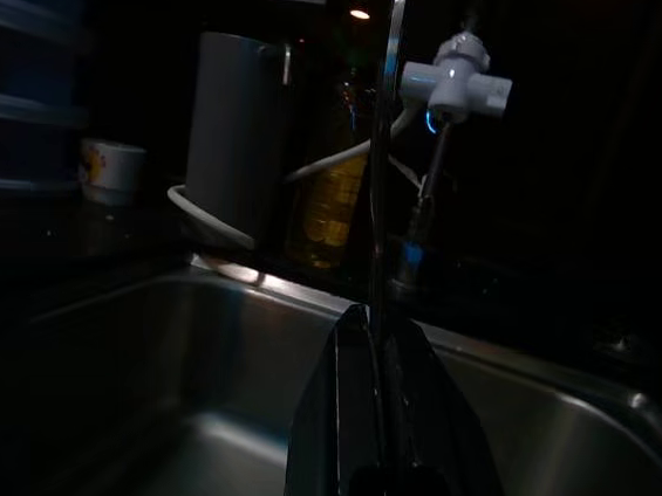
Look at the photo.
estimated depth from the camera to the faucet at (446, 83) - 35 cm
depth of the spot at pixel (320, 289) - 53 cm
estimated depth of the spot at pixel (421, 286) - 54 cm
